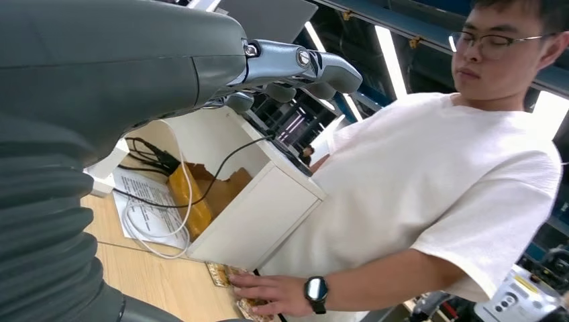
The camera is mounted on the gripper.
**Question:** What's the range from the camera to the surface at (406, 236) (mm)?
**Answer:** 592

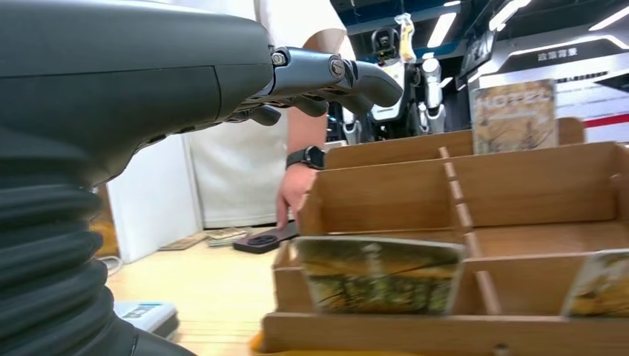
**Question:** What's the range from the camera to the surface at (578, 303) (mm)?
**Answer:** 102

